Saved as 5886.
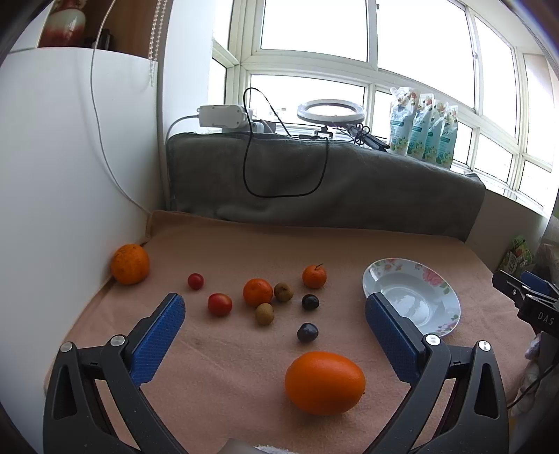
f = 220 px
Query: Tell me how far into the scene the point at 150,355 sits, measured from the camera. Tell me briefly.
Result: Around 0.066 metres.
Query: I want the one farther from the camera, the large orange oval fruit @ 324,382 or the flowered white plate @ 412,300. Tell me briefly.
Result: Farther: the flowered white plate
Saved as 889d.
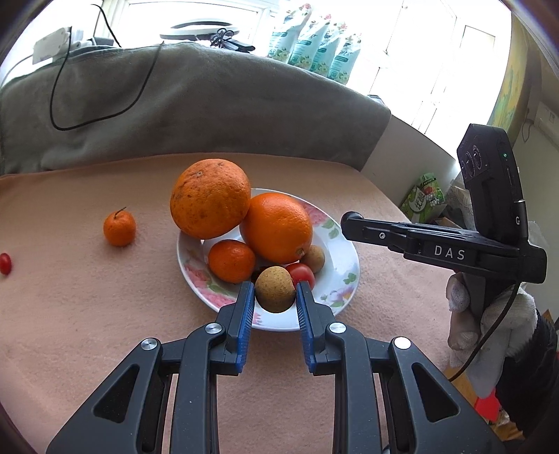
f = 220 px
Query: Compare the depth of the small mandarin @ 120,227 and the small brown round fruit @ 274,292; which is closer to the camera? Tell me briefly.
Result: The small brown round fruit, it seems.
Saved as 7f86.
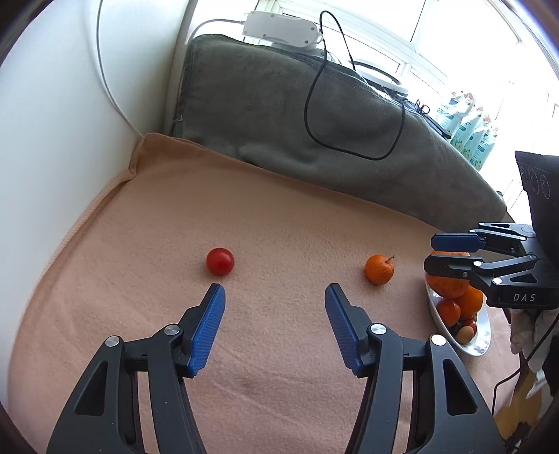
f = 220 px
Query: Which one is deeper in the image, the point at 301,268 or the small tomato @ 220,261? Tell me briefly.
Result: Probably the point at 301,268.
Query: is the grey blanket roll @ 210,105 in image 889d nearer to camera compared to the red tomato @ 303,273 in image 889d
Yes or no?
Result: no
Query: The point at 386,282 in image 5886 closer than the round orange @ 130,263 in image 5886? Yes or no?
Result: no
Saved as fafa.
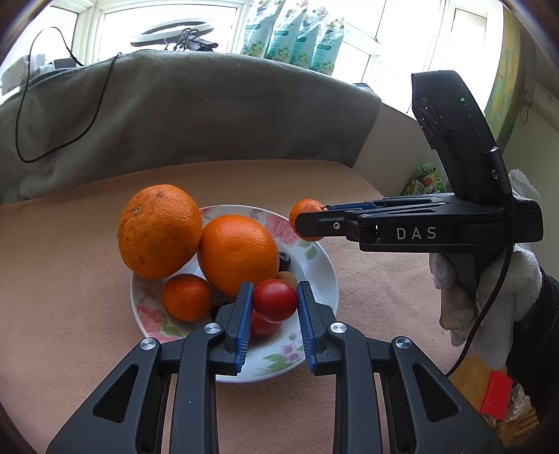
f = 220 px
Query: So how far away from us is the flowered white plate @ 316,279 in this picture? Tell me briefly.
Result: Approximately 0.194 metres.
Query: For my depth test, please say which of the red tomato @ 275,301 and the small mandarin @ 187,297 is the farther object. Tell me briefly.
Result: The small mandarin lies farther out.
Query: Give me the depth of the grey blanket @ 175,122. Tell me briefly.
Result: 0.240 metres or so.
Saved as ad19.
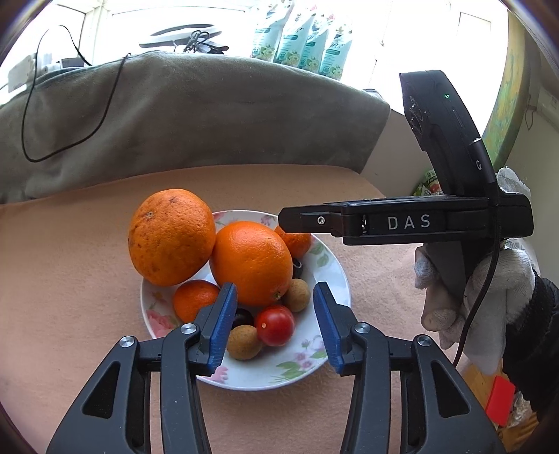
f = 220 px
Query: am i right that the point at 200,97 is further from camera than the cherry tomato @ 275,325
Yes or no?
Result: yes
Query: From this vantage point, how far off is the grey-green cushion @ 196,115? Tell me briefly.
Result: 0.242 metres from the camera.
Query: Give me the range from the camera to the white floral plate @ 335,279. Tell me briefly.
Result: 0.192 metres or so.
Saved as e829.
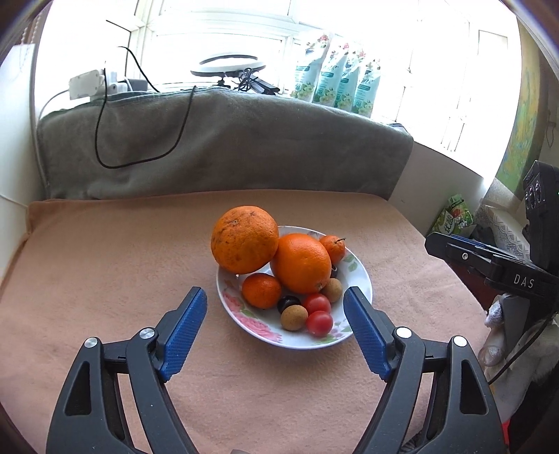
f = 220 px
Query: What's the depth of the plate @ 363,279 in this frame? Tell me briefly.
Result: 0.244 metres.
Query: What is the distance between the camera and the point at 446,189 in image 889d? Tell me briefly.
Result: I'd estimate 0.849 metres.
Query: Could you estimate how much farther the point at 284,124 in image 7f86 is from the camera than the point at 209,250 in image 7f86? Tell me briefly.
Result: 0.081 metres.
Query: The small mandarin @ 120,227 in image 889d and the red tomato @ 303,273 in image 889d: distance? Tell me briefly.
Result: Looks like 0.179 metres.
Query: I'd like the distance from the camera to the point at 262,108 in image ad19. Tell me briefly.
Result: Maybe 0.280 metres.
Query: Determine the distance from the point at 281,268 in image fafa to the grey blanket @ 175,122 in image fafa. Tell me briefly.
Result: My estimate is 0.234 metres.
